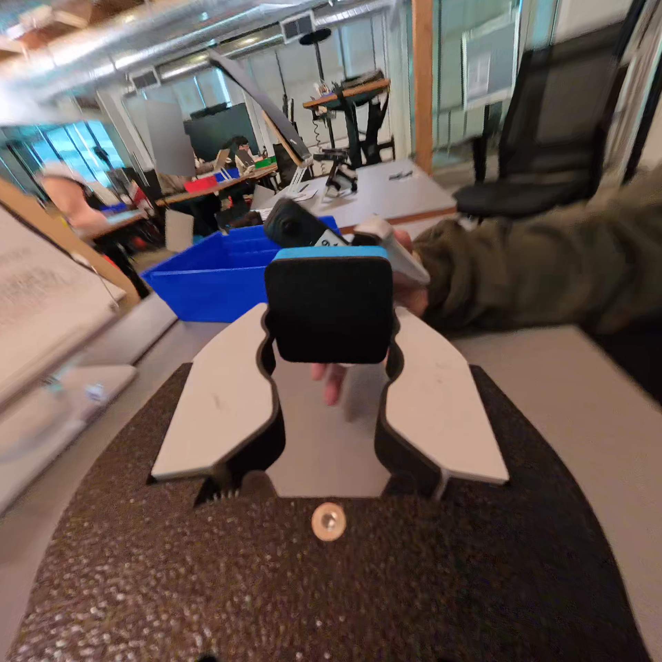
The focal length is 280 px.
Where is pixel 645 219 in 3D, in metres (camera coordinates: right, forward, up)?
(0.303, 0.268, 0.108)

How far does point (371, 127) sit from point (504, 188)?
6.274 ft

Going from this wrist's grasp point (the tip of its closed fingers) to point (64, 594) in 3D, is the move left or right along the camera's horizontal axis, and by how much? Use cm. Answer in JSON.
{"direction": "left", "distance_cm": 4.2}

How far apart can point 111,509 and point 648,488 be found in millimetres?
274

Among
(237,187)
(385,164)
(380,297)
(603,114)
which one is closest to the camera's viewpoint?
(380,297)

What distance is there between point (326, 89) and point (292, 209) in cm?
382.5

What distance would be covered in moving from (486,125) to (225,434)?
2144 mm

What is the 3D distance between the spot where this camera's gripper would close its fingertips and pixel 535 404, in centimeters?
20.9

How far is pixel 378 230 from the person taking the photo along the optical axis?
0.145 meters

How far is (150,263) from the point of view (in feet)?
13.323

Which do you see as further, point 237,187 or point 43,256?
point 237,187

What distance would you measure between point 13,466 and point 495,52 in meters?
2.215

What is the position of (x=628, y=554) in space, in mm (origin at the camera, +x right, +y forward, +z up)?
(162, 152, -122)

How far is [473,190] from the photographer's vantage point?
4.913 ft

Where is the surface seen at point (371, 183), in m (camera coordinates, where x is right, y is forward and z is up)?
(0.174, 1.193, 0.632)

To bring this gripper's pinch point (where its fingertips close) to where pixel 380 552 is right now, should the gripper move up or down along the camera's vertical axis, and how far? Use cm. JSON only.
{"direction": "down", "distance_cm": 4.7}

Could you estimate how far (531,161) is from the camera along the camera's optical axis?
140.4 cm

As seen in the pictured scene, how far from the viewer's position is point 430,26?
284.5cm

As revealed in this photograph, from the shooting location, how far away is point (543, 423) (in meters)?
0.219

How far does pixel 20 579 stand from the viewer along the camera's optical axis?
0.216 metres

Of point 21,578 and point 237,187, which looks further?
point 237,187

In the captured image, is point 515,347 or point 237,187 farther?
point 237,187

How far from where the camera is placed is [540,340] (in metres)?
0.289

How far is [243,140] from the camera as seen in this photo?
4.378 meters

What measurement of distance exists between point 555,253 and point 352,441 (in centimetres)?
28.1

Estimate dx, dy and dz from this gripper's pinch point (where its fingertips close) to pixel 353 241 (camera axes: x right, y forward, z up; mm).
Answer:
(15, 32, 45)

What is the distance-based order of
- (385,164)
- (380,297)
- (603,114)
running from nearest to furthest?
(380,297), (603,114), (385,164)
